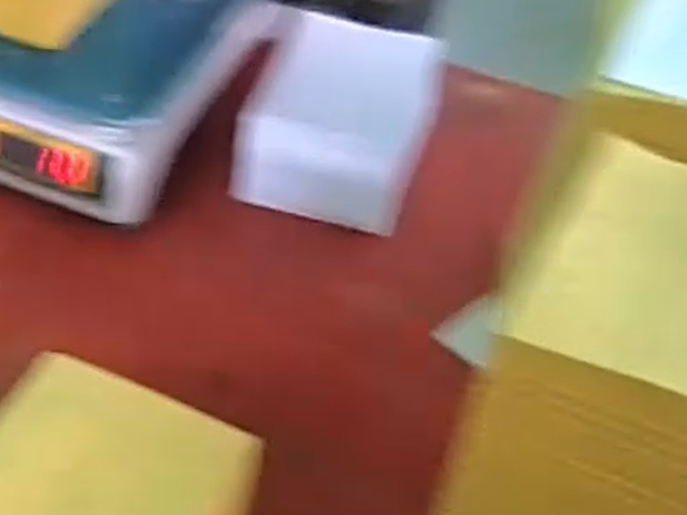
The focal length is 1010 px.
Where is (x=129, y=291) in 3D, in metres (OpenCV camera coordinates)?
(-0.148, 0.024, 0.691)

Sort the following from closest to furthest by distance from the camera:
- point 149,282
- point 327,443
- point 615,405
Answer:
point 615,405, point 327,443, point 149,282

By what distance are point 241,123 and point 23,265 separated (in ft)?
0.634

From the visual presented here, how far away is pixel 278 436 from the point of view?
63.0 centimetres

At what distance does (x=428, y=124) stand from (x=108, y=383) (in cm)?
43.5

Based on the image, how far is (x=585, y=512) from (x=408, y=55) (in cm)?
46.4

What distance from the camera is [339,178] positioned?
0.780m

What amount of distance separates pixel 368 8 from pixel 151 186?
17.75 inches

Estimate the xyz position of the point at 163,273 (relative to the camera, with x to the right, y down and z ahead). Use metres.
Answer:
(-0.127, 0.011, 0.709)

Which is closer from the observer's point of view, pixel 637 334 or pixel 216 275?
pixel 637 334

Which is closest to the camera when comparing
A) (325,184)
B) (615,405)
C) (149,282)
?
(615,405)

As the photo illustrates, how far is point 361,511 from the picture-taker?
612 millimetres

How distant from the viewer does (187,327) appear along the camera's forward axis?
67.8 cm

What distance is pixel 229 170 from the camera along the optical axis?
2.569 feet

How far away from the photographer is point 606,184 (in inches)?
19.60

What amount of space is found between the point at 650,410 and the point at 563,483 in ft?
0.194

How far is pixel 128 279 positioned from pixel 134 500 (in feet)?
0.795

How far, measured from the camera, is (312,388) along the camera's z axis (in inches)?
25.99

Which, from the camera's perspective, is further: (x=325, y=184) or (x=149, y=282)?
(x=325, y=184)

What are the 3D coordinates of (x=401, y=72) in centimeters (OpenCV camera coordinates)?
(4.2, -14.6, 83.0)

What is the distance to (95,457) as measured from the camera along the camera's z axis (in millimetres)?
488

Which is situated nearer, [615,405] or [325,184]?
[615,405]

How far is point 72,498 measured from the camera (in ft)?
1.578
